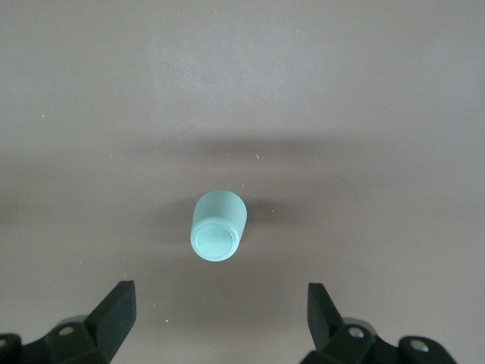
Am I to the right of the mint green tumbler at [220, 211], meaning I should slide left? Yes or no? yes
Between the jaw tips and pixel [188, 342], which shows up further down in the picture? pixel [188, 342]
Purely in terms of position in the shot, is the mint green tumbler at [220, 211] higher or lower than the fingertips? higher
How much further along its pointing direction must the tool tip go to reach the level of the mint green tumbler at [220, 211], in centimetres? 19.2 centimetres
